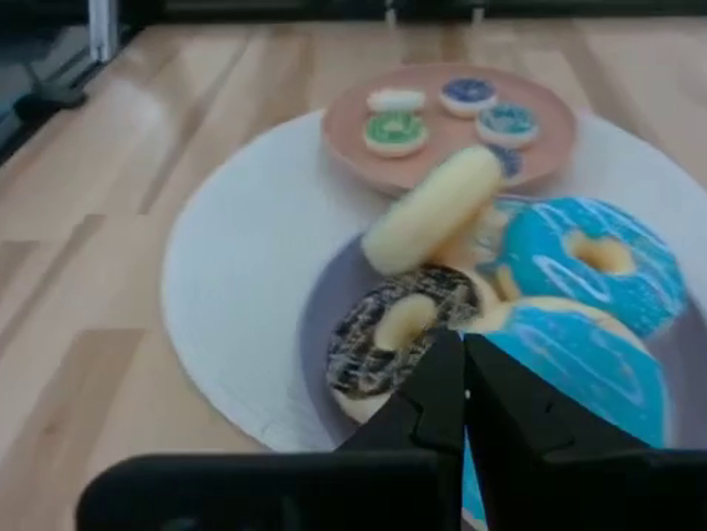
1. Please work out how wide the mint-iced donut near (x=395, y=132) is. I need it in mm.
48mm wide.
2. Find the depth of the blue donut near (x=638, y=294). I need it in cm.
18.8cm, roughly.
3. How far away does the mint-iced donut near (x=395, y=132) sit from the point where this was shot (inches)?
The mint-iced donut near (x=395, y=132) sits about 14.4in away.
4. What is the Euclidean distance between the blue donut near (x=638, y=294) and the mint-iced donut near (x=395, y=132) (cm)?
Best guess: 23.4cm.
